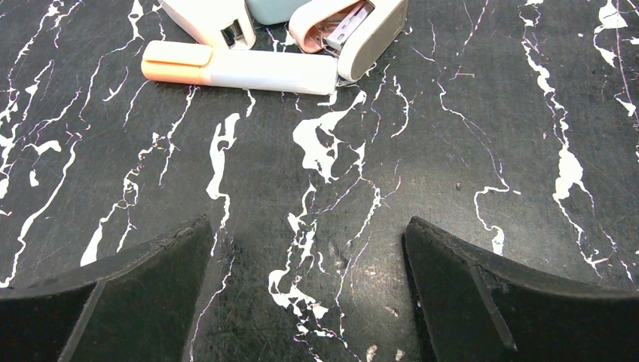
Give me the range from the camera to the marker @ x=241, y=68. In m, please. It's 0.184 m away.
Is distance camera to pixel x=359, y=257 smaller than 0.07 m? No.
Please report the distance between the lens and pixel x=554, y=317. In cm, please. Pixel x=554, y=317 sits about 6.2 cm away.
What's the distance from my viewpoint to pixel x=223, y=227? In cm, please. It's roughly 16.4 cm from the lens.
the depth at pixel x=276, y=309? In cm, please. Somewhere near 14.7 cm.
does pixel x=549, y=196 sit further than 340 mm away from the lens No.
